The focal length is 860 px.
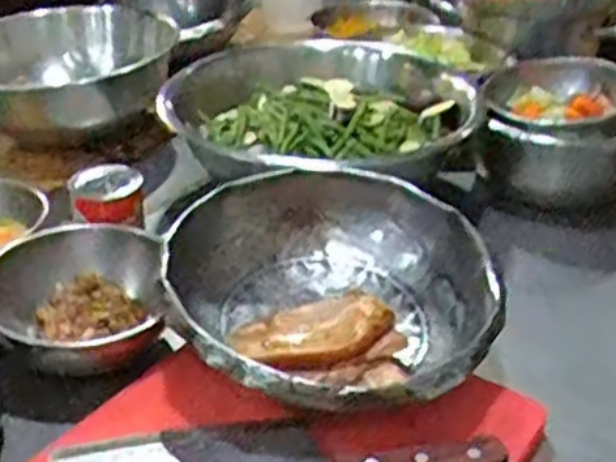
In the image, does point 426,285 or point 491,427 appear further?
point 426,285

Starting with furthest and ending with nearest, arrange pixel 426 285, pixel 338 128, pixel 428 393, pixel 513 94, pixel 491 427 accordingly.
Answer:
pixel 513 94 > pixel 338 128 > pixel 426 285 > pixel 491 427 > pixel 428 393

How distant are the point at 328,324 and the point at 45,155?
634mm

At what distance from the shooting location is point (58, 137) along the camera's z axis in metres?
1.17

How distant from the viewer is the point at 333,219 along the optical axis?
84.9 cm

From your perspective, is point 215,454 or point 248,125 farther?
point 248,125

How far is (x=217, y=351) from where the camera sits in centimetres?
63.4

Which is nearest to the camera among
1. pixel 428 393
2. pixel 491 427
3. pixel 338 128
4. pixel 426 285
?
pixel 428 393

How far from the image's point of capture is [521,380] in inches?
46.03

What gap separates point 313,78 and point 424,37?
8.24 inches

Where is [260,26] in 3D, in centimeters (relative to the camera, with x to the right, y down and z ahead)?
(-9.2, -39.4, 166.1)

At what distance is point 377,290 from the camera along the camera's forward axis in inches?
32.82

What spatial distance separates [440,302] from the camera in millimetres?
781

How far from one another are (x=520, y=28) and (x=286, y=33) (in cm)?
43.6

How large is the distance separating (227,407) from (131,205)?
271 mm

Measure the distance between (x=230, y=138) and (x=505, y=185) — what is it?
1.397ft

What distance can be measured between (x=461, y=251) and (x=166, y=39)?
24.26 inches

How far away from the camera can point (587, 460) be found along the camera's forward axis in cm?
69.2

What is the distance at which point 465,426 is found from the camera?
0.71 meters

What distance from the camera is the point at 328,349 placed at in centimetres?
69.2

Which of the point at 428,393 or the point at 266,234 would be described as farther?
the point at 266,234

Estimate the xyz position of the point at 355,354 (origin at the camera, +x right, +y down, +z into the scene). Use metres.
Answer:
(0.038, 0.098, 0.691)

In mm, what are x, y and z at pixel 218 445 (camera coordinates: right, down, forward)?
(-68, 163, 651)
